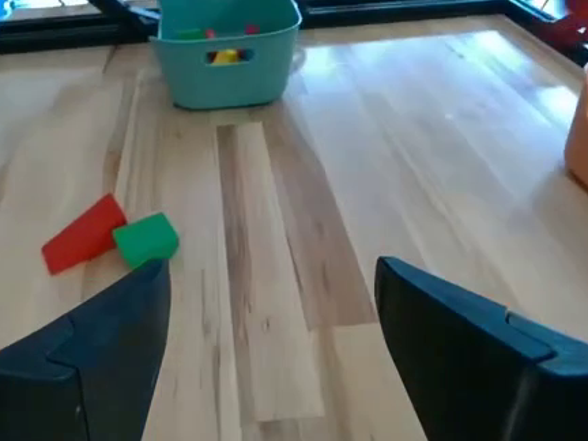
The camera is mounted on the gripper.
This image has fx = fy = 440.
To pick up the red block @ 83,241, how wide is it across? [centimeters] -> My estimate is 3.0 centimeters.
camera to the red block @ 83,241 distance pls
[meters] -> Maybe 0.311 meters.
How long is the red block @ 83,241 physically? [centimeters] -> I'd guess 6.5 centimeters.
